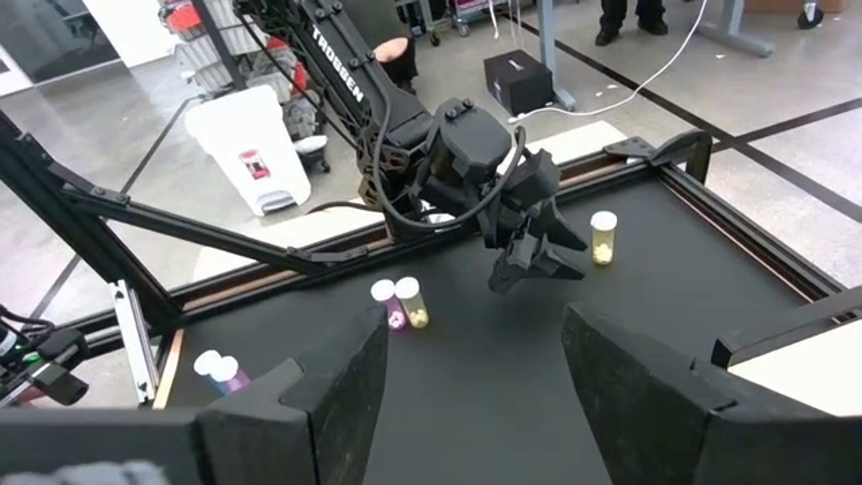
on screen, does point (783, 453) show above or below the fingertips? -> Below.
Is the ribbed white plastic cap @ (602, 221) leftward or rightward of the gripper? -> Right.
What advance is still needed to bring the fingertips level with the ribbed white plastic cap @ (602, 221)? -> 14.7in.
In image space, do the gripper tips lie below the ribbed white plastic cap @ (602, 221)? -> Yes.
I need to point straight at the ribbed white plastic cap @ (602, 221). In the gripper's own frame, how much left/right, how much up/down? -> 7.1in right; 3.7in down.
